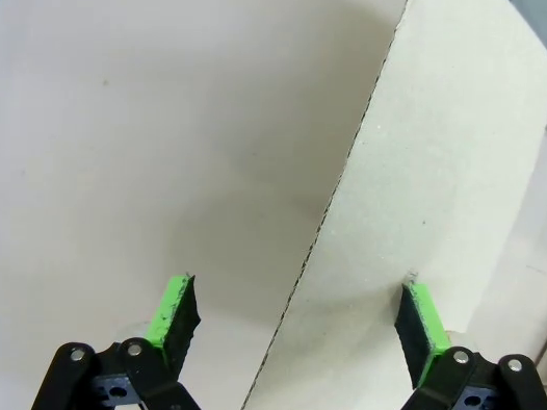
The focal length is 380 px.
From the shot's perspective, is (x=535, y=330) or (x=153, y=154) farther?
(x=535, y=330)

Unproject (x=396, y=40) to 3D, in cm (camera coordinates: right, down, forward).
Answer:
(4.0, -5.3, 11.0)

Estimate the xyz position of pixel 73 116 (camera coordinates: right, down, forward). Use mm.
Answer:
(-149, -65, 247)

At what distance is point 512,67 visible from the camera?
0.132m

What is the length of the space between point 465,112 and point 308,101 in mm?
147

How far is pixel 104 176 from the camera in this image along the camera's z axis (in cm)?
25.7

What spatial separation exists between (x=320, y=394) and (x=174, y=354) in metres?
0.065

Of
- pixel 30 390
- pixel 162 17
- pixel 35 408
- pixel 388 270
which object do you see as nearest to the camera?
pixel 35 408

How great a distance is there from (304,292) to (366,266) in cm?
2.4

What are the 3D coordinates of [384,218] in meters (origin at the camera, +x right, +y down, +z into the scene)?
(0.038, 0.005, 0.125)

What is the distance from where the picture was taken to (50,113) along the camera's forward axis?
245mm

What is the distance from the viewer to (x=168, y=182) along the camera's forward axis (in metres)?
0.263

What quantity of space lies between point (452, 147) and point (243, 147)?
0.530ft

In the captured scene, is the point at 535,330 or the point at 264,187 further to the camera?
the point at 535,330

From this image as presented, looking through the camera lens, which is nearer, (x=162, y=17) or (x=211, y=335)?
(x=162, y=17)

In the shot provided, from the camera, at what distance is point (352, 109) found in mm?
264

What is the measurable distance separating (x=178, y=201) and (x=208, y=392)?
0.168 meters

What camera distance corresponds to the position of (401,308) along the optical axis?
133 millimetres

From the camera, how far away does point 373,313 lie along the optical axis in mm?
135

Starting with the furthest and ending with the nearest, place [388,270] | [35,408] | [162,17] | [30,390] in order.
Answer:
[30,390], [162,17], [388,270], [35,408]

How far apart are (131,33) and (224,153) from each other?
113 mm

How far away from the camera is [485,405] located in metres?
0.086

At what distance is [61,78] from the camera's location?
9.50 inches
